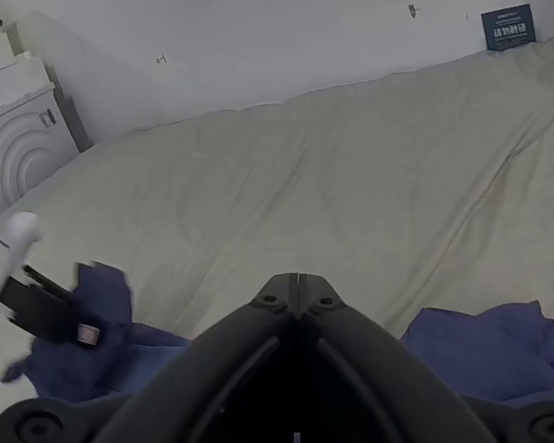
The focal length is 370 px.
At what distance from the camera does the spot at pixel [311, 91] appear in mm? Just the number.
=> 1245
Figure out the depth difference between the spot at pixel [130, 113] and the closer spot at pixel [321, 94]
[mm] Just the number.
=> 454
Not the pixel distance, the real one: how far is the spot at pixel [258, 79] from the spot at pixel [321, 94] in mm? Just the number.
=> 299
